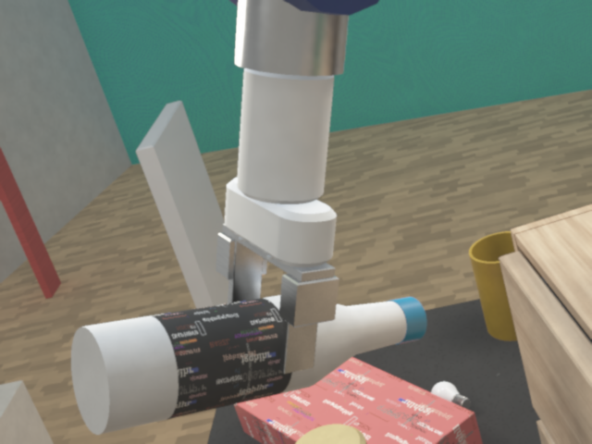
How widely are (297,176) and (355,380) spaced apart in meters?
0.492

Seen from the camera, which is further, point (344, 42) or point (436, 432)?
point (436, 432)

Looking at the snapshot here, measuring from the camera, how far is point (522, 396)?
93.3 cm

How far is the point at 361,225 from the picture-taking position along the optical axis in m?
3.469

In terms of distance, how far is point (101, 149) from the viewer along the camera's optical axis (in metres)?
4.783

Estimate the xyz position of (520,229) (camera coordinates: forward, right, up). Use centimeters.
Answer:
(50.8, 12.3, -0.4)

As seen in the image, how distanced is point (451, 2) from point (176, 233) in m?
2.231

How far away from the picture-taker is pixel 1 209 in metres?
4.061

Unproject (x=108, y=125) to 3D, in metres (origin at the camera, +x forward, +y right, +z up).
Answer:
(4.866, -0.982, 0.507)

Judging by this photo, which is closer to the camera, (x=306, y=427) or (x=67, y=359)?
(x=306, y=427)

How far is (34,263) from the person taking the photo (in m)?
3.635

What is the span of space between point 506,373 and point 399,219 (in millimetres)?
2453

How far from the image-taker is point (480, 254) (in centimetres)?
104.4

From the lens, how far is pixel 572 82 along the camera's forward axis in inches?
159.56

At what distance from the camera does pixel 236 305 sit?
55.6cm

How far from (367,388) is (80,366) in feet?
1.558

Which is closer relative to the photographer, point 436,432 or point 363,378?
point 436,432
